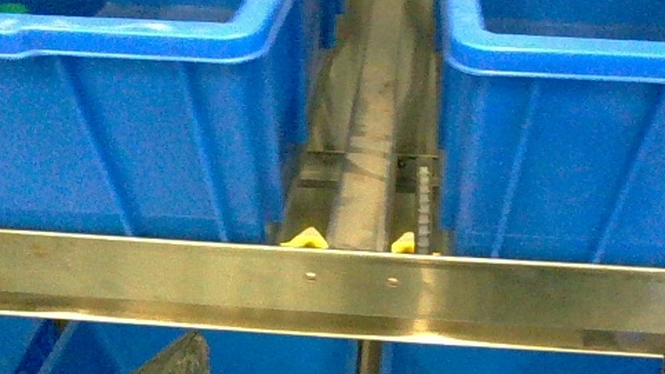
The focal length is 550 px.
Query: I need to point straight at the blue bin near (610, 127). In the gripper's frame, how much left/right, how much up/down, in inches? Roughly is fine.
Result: 4 in right and 1 in down.
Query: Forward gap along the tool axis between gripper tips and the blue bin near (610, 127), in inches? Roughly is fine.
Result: 8 in.
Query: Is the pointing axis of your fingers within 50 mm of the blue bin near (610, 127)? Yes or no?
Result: No.
